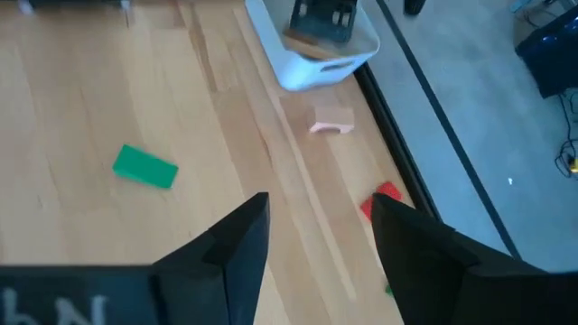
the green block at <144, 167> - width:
3 centimeters.
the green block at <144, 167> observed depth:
32 centimeters.
